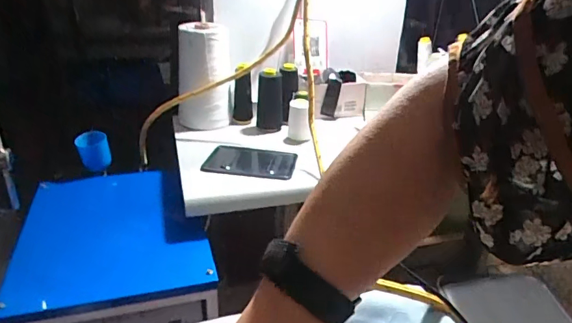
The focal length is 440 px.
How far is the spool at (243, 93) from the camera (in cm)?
132.2
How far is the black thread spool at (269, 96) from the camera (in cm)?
133.6
